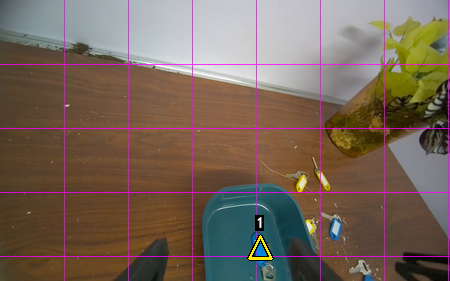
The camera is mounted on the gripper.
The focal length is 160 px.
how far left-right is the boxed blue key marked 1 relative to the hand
right 60 millimeters
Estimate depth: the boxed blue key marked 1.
269 millimeters
